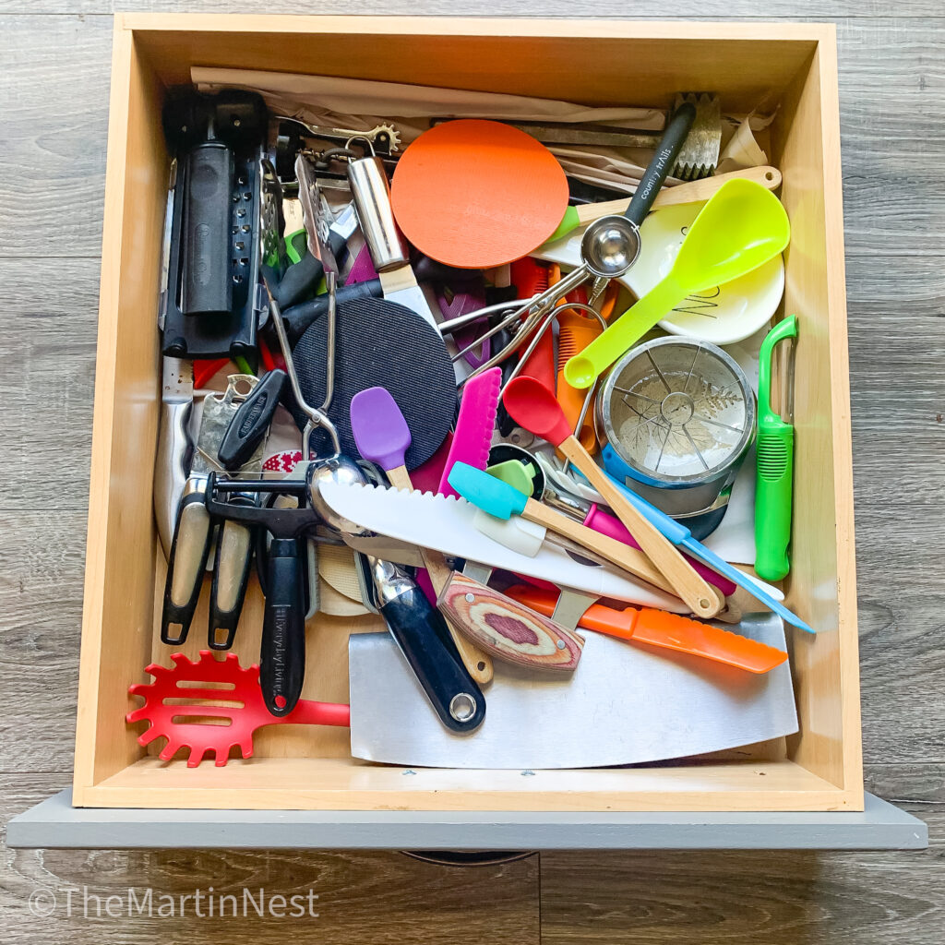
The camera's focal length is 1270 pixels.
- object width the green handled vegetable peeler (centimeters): 2.4
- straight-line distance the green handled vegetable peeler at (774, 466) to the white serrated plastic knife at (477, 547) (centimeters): 20.8
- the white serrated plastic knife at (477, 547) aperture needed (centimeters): 3.3
